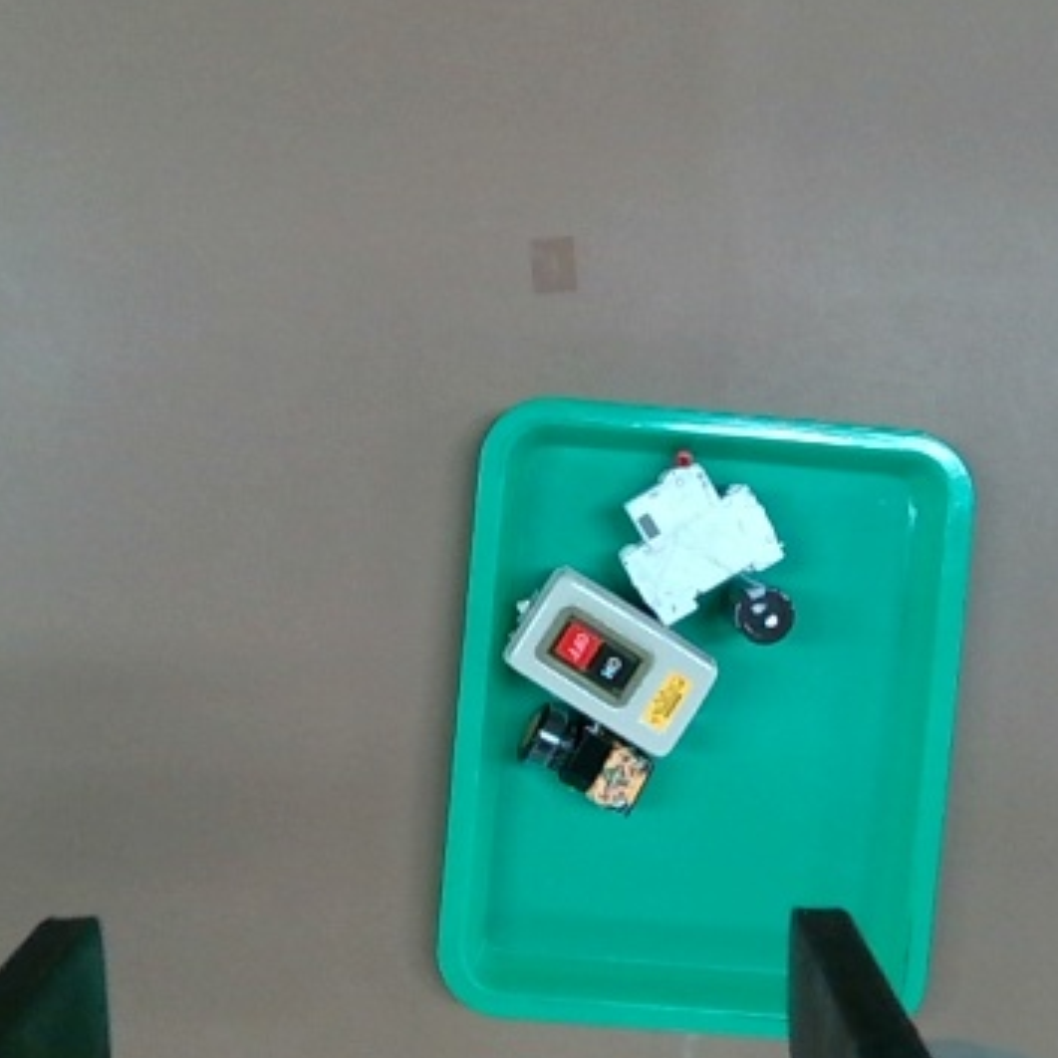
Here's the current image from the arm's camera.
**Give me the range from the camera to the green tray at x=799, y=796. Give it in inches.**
25.2

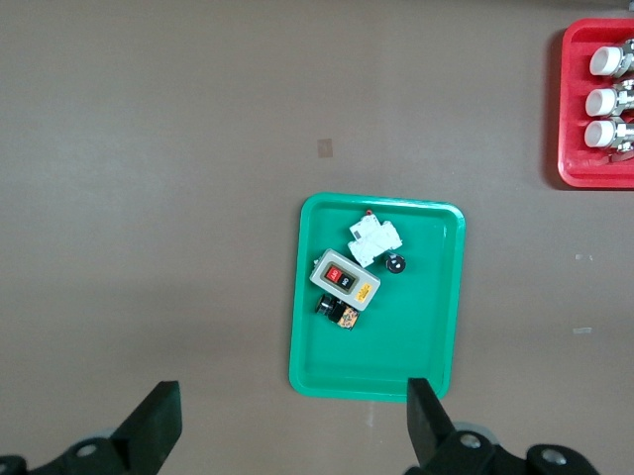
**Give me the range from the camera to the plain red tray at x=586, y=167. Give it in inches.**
24.9

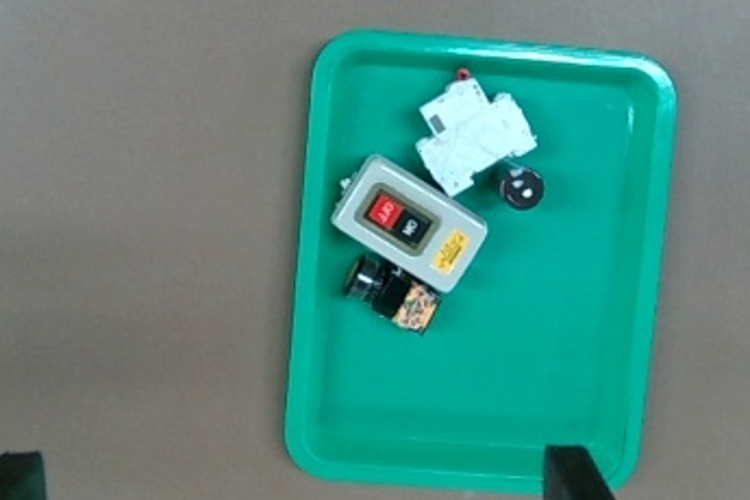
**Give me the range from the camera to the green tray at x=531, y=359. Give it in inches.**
25.2

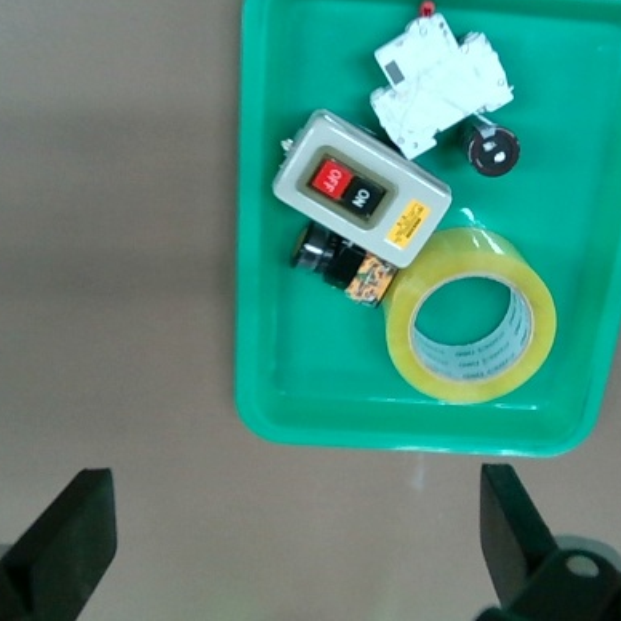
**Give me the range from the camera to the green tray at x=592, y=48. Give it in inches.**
15.3

